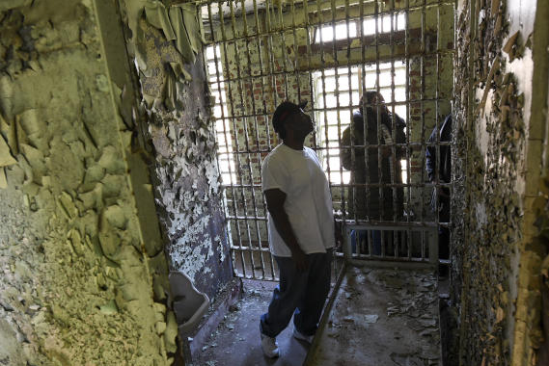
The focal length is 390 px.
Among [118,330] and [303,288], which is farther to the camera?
[303,288]

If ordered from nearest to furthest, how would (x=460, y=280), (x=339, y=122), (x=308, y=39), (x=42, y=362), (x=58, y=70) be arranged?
(x=58, y=70)
(x=42, y=362)
(x=460, y=280)
(x=308, y=39)
(x=339, y=122)

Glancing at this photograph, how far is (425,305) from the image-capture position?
301 cm

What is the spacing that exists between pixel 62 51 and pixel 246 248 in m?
3.35

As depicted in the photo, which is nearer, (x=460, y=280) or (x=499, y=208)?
(x=499, y=208)

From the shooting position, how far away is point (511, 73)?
920 millimetres

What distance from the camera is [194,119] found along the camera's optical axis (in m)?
3.22

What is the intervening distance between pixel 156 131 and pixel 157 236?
2.08 meters

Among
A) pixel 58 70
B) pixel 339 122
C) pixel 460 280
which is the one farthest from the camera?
pixel 339 122

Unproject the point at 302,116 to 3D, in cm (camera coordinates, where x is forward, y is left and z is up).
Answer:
(264, -15, 42)

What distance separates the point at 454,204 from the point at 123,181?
2.46m

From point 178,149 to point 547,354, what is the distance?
264cm

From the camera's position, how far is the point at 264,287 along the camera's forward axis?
13.0 feet

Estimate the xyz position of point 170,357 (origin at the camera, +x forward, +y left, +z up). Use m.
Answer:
(0.82, 0.24, -0.40)

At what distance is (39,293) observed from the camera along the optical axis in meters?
0.88

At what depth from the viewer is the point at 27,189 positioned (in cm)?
80

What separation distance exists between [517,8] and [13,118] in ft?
3.37

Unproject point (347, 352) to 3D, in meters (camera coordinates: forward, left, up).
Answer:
(2.50, -0.44, -1.08)

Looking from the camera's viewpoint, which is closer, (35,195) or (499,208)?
(35,195)

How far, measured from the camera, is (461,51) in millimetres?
2134

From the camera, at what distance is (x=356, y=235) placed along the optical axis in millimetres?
4127

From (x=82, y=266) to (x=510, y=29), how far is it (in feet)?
3.42

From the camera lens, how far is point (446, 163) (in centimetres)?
348
